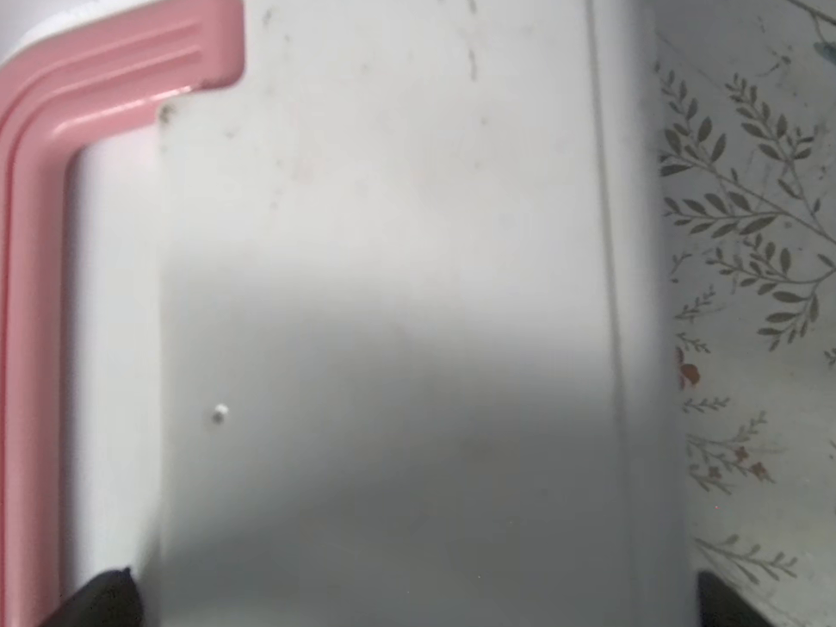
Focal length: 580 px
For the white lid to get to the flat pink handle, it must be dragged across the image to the left.
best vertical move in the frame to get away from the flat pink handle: down
